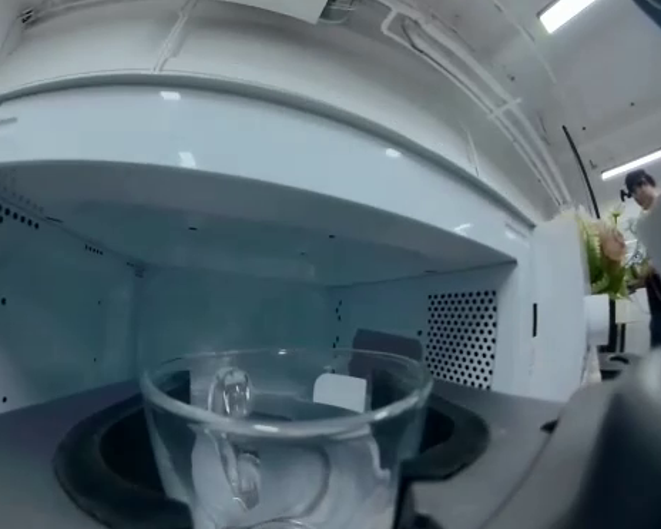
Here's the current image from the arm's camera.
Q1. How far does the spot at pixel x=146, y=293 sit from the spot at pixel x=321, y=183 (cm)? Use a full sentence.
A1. The segment joining the spot at pixel x=321, y=183 and the spot at pixel x=146, y=293 has a length of 29.6 cm.

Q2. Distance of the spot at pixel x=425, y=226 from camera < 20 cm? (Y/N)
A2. Y

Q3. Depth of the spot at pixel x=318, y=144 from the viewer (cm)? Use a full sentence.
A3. The spot at pixel x=318, y=144 lies at roughly 6.4 cm from the camera.

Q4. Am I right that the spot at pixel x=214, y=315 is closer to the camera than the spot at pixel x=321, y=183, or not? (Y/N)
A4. N

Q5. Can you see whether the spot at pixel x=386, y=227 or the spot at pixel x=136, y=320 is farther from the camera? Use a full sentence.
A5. As for the spot at pixel x=386, y=227 and the spot at pixel x=136, y=320, the farther away is the spot at pixel x=136, y=320.

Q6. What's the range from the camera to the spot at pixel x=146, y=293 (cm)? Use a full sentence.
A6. In this image, the depth of the spot at pixel x=146, y=293 is roughly 22.1 cm.

